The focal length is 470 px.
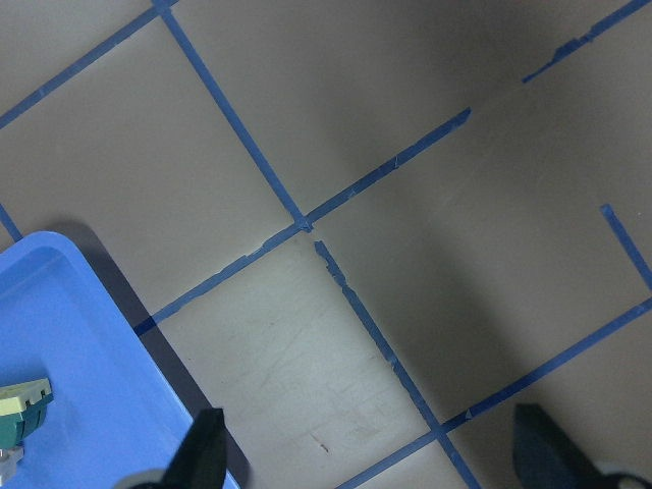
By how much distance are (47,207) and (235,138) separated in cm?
19.4

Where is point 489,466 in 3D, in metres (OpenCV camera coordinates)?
(0.153, 0.210, 0.451)

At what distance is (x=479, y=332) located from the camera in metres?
0.442

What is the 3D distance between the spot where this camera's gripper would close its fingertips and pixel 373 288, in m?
0.285

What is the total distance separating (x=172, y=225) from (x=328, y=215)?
14.8cm

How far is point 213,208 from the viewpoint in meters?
0.444

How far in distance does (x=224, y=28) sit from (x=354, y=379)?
0.348 m

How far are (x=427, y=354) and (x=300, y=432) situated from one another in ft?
0.474

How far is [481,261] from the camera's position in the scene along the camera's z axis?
436mm

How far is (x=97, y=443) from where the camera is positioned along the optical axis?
1.530 feet

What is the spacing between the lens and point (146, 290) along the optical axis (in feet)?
1.487

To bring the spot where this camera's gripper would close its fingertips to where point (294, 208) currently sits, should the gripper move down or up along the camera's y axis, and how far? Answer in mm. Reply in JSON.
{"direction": "up", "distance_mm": 93}

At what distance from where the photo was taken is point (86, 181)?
0.447m

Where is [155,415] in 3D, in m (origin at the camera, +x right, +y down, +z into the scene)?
(-0.169, 0.165, 0.461)

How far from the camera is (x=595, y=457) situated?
1.463 feet

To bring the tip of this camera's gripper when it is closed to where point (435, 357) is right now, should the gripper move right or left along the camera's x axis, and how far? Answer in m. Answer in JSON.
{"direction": "right", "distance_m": 0.088}

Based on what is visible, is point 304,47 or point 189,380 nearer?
point 304,47

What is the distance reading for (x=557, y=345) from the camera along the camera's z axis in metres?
0.439

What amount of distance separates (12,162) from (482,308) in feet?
1.526

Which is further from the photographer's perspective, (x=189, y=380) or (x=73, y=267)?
(x=189, y=380)

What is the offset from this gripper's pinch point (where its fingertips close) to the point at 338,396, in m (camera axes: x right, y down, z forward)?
(-0.003, 0.087, 0.292)

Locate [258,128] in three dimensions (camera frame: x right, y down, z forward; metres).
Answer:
(-0.065, -0.109, 0.436)

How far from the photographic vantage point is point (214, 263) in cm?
44.8

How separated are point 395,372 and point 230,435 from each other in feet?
0.565
